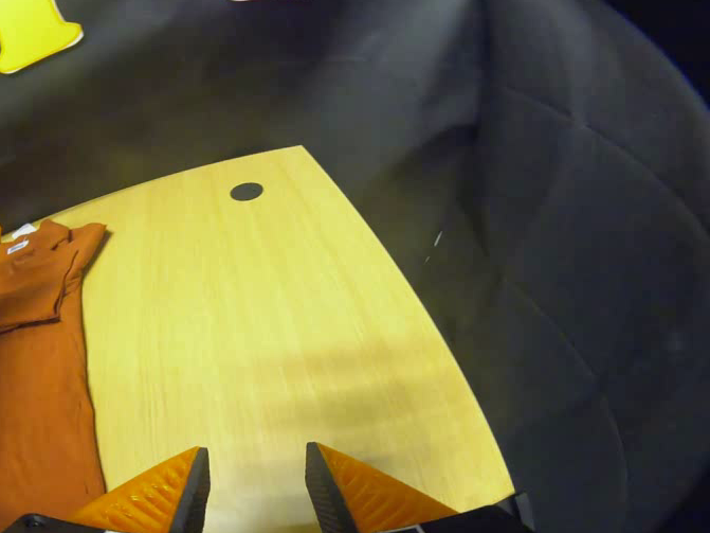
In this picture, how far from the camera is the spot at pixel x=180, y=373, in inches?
The spot at pixel x=180, y=373 is at a depth of 11.5 inches.

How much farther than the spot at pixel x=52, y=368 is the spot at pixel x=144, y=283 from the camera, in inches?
The front-to-back separation from the spot at pixel x=52, y=368 back to the spot at pixel x=144, y=283 is 4.7 inches.

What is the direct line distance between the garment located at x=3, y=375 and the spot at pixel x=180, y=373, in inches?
The straight-line distance between the garment located at x=3, y=375 and the spot at pixel x=180, y=373 is 10.3 inches.

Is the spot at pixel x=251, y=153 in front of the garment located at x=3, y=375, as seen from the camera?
No.

